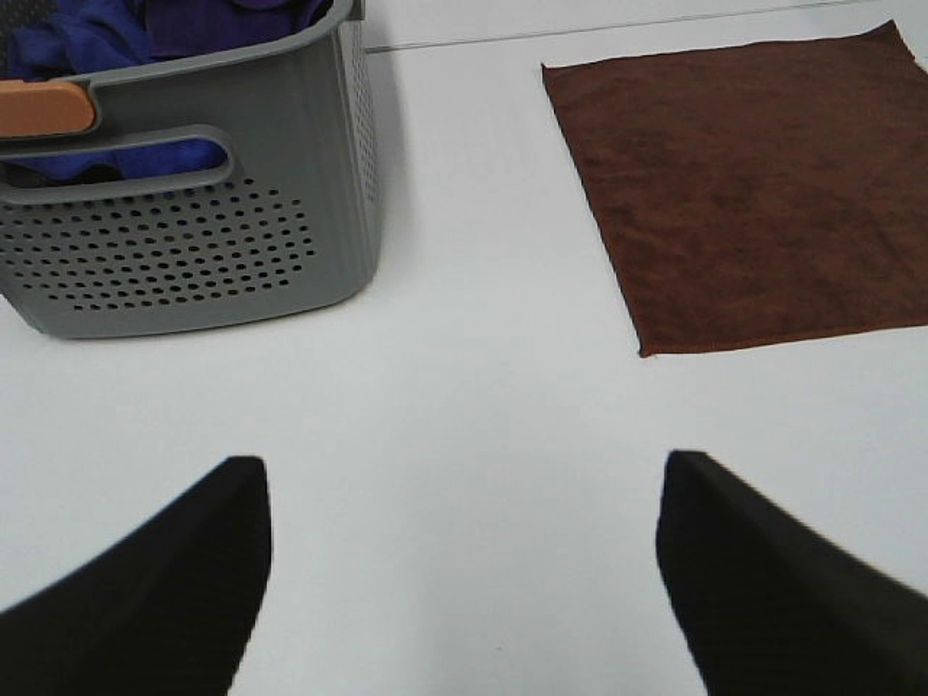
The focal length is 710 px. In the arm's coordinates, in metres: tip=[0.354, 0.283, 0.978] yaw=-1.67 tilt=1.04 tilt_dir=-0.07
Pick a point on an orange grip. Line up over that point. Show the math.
Orange grip: at (44, 105)
Where the gripper would land: below the image
Offset right in the image: about -0.182 m
Offset up in the image: about 0.217 m
Image right, in the arm's axes = (cos(yaw), sin(yaw)) = (cos(-1.67), sin(-1.67)) = (-0.099, -0.995)
Image up, in the arm's axes = (-sin(yaw), cos(yaw)) = (0.995, -0.099)
Move = offset right * image right + offset up * image up = -0.182 * (-0.099, -0.995) + 0.217 * (0.995, -0.099) = (0.234, 0.160) m
New position = tip + move = (0.354, 0.283) + (0.234, 0.160) = (0.588, 0.443) m
Length of the move = sqrt(0.234^2 + 0.160^2) = 0.283 m
Lined up before moving (within 0.02 m)? 0.283 >= 0.02, so no
